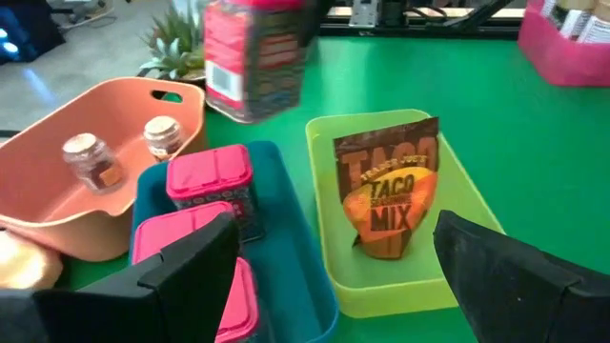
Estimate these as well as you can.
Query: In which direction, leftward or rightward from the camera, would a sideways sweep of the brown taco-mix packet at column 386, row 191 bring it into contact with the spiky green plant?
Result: Leftward.
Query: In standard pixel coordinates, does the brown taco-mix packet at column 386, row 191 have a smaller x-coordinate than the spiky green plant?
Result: No.
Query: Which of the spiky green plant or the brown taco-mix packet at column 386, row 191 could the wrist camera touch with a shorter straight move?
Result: The brown taco-mix packet.
